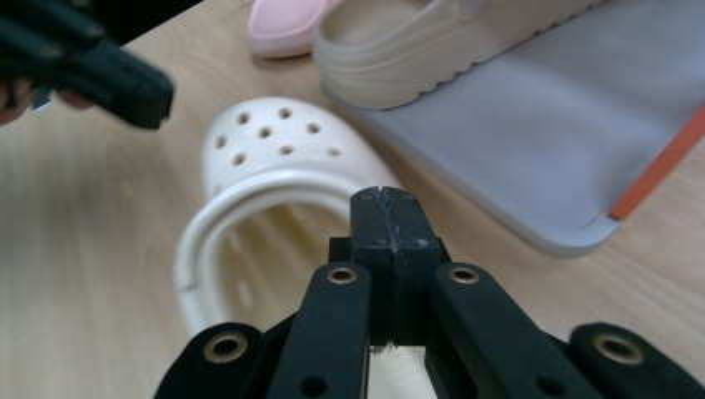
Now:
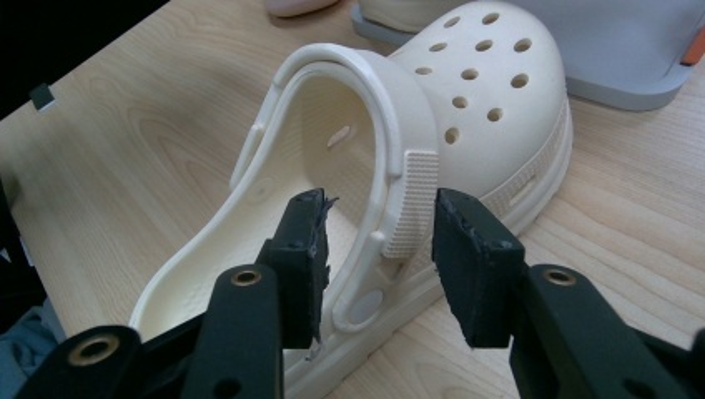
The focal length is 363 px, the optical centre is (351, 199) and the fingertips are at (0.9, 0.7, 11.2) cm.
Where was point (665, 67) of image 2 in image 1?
[591, 216]
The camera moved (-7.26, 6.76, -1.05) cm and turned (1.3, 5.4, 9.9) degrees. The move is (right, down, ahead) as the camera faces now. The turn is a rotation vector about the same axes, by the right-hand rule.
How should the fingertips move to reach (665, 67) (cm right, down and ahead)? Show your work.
In image 1: (591, 216)
Lens distortion: small
With the camera's turn undone = (591, 216) rotated by (-1.3, -5.4, -9.9) degrees = (545, 187)
Disparity in x = 545 - 665 = -120 px
Pixels from centre = 545 - 351 = 194 px
Depth = (focal length * move right - pixels from centre * move ahead) / disparity = (363 * (-7.26) - 194 * (-1.05)) / (-120) = (-2635.38 - (-203.7)) / (-120) = -2431.68 / (-120) = 20.3 cm
Right of the camera: about 17.8 cm
Down from the camera: about -7.5 cm
Offset = (right, down, depth) - fingertips = (17.8, -7.5, 20.3) - (0.9, 0.7, 11.2) = (16.9, -8.2, 9.1) cm
Between the fingers? no
